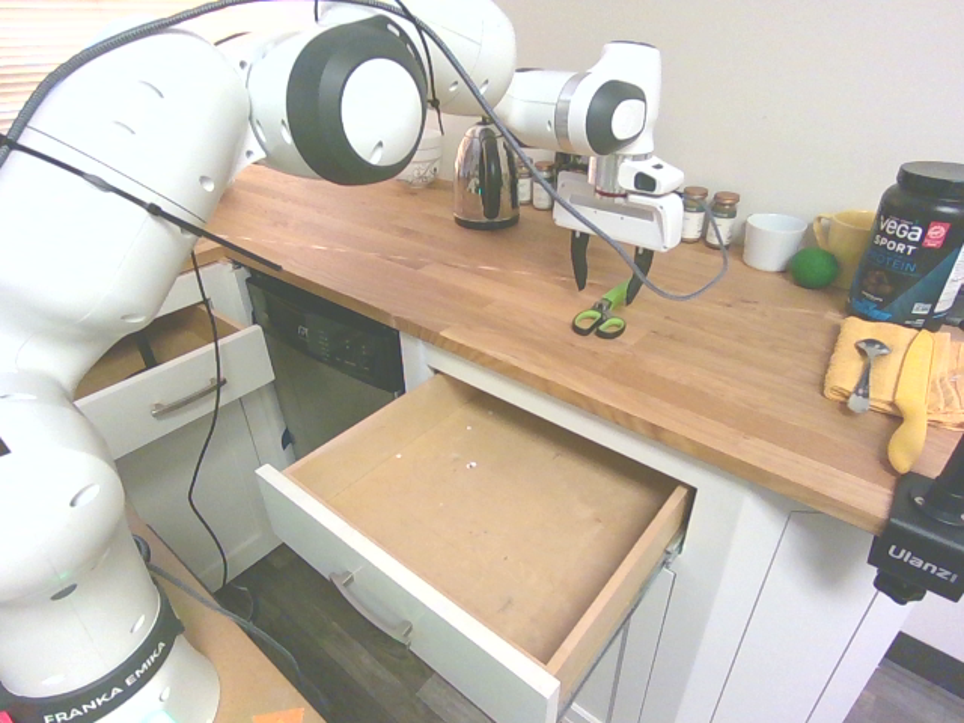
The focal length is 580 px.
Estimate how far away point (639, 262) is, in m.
0.830
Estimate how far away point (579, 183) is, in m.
0.842
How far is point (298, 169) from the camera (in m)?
0.426
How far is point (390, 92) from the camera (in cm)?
37.7
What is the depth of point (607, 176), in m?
0.778
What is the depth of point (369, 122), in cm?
37.5
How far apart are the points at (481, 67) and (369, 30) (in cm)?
15.0
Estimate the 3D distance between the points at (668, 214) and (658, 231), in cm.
2.9
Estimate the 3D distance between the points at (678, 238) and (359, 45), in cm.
55.1
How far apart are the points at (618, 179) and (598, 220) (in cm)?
8.1
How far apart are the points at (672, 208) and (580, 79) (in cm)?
20.5
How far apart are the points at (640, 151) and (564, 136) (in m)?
0.125
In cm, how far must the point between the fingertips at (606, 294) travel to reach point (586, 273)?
4.6
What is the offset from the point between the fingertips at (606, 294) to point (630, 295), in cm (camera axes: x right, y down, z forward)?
2.7, 0.7, -4.3
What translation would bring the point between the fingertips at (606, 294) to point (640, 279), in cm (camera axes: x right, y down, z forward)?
4.0, -1.6, -5.3
